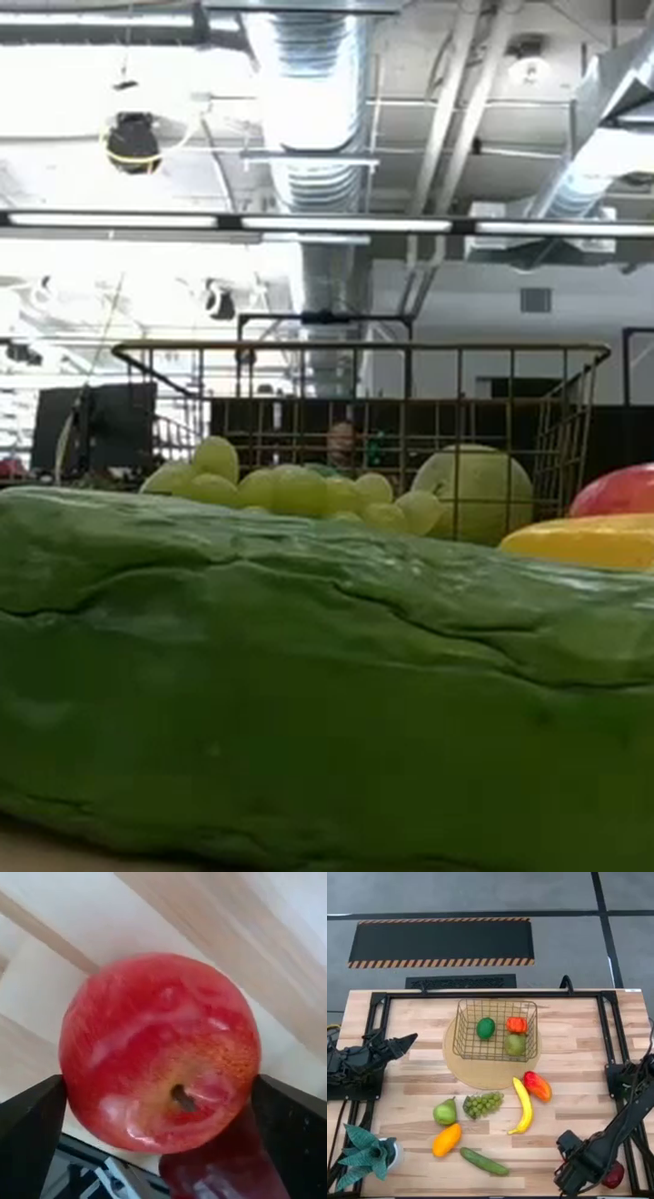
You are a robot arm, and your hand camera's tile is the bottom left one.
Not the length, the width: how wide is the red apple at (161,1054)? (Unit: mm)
67 mm

